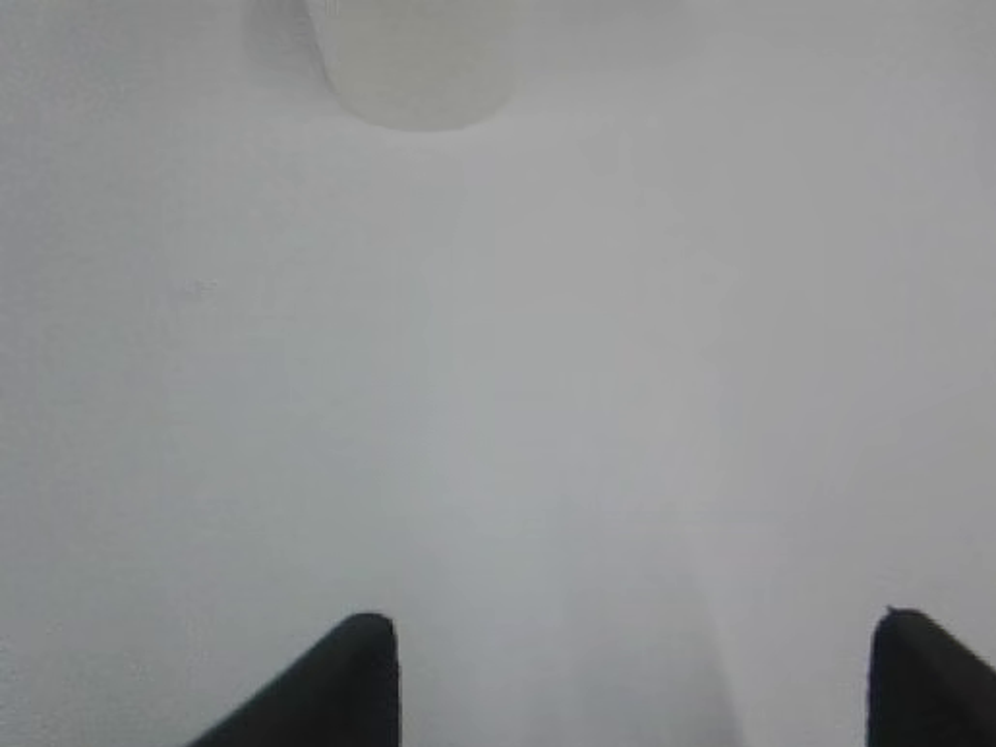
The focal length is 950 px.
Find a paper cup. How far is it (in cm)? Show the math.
Position in the image: (410, 59)
Edges: (322, 65), (515, 65)
Apparent size = 515 - 322 = 193 px
Actual size ≈ 5.5 cm
Depth = focal length * actual size / apparent size = 950 * 5.5 / 193 = 27.1 cm
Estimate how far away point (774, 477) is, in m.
0.22
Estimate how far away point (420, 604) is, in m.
0.19
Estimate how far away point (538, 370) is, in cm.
23.0
